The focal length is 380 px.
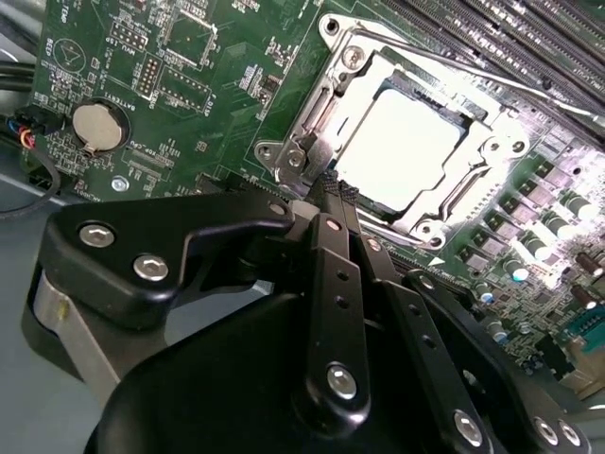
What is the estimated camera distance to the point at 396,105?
14.5cm

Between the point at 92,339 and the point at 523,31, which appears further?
the point at 523,31

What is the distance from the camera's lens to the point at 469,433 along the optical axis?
0.207 feet

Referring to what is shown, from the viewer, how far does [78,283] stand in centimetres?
6.8

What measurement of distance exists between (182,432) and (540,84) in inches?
6.62

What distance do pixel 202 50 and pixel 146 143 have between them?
0.047 m

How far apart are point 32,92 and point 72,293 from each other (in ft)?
0.417

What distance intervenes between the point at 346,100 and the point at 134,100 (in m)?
0.087

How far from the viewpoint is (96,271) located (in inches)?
2.61

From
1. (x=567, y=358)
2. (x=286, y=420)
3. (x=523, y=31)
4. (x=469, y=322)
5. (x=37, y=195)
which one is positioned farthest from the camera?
(x=567, y=358)

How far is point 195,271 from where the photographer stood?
0.095 metres

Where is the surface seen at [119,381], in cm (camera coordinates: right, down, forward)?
(-3.0, 2.6, 6.2)

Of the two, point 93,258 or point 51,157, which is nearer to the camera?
point 93,258

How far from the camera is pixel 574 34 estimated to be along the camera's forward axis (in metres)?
0.137

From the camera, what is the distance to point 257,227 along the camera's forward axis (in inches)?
4.05

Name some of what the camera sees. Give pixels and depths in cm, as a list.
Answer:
- metal-framed socket (300,131): 15.4 cm
- coin battery (97,128): 15.3 cm
- cpu (403,141): 15.2 cm

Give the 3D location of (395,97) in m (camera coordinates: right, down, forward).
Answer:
(0.036, -0.049, 0.144)

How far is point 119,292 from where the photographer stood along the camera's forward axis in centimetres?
6.6
